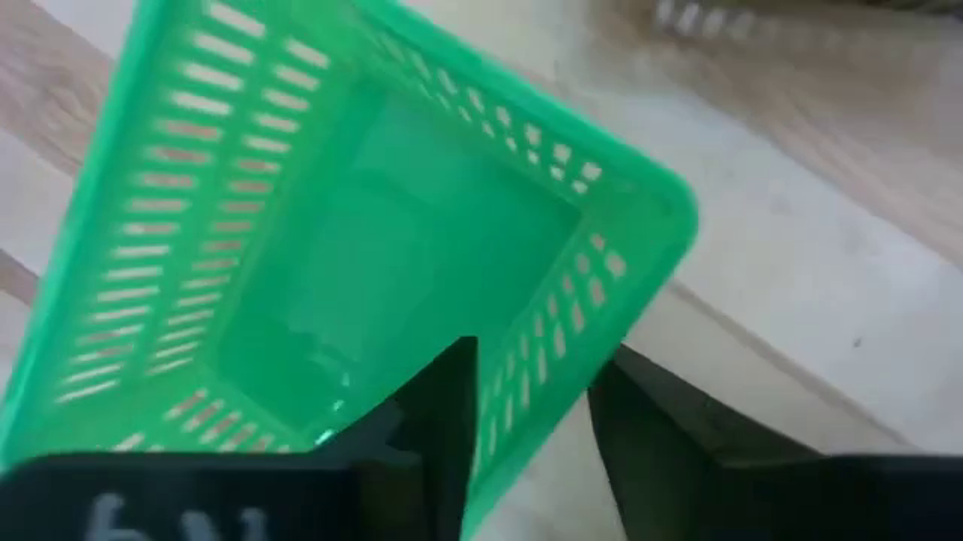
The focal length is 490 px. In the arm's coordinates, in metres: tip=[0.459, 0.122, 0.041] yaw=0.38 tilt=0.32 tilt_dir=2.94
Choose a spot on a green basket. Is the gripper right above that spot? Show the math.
Green basket: pixel (349, 205)
Where the gripper would land: (546, 334)
Error right in the image ~ -0.063 m
Error up in the image ~ 0.031 m
Image right, in the arm's axes = (cos(yaw), sin(yaw)) = (cos(0.38), sin(0.38)) = (0.929, 0.371)
Image up, in the arm's axes = (-sin(yaw), cos(yaw)) = (-0.371, 0.929)
Move = error right * image right + error up * image up = -0.063 * (0.929, 0.371) + 0.031 * (-0.371, 0.929) = (-0.070, 0.005) m
Target = tip + move = (0.459, 0.122) + (-0.070, 0.005) = (0.389, 0.127) m
Length of the move = sqrt((-0.070)**2 + 0.005**2) = 0.070 m
Lined up (within 0.02 m)? 0.070 >= 0.02, so no
